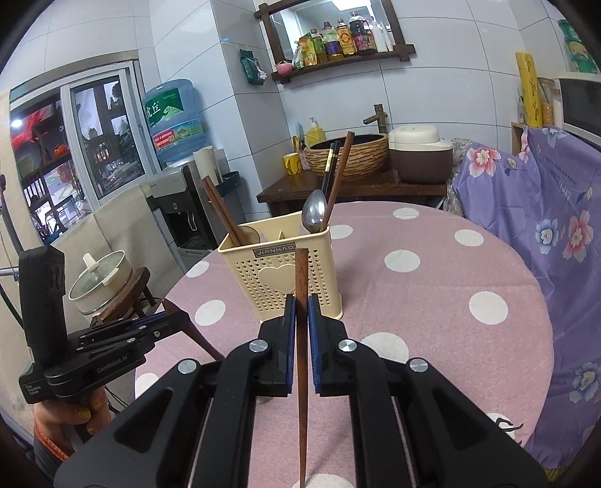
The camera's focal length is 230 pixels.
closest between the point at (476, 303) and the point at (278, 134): point at (476, 303)
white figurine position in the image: No white figurine in view
